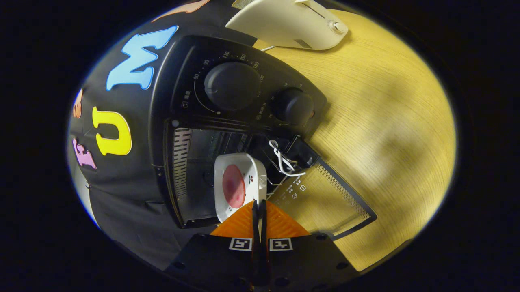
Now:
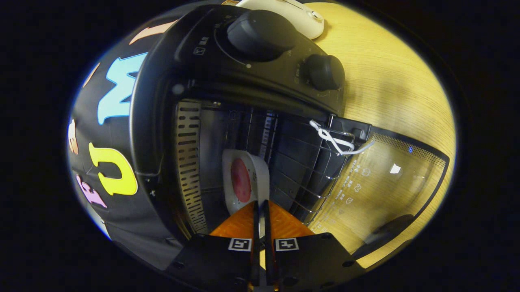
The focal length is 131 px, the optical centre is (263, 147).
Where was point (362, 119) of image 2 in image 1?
[326, 143]
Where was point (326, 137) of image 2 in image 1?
[278, 157]
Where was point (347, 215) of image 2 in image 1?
[290, 212]
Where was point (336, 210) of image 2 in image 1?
[284, 205]
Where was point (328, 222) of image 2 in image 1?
hidden
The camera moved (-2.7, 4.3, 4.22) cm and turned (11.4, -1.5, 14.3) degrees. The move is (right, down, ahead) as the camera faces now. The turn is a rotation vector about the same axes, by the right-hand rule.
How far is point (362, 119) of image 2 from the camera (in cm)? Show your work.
Same point in image 1: (326, 143)
Lens distortion: too large to triangulate
Depth ≈ 12.0 cm
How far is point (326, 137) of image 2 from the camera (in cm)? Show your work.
Same point in image 1: (278, 157)
Lens distortion: too large to triangulate
Depth ≈ 9.9 cm
